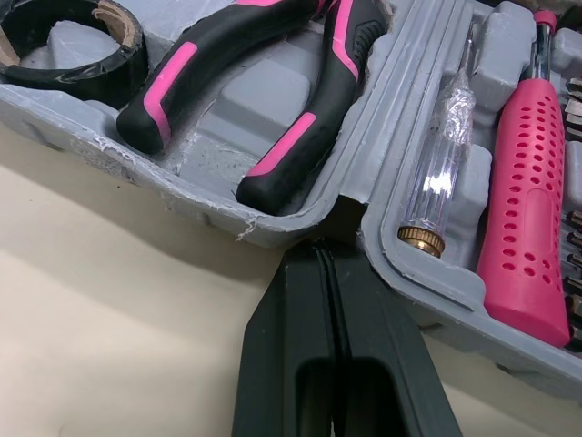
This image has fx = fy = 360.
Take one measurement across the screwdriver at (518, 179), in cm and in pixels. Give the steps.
Actual span ≈ 2.2 cm
Edge pixels: (492, 180), (563, 178)
Span in pixels = √((563 - 492)² + (180 - 178)²) = 71 px
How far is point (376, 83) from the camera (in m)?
0.112
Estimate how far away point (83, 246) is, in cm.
9.9
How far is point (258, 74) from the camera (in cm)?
11.7
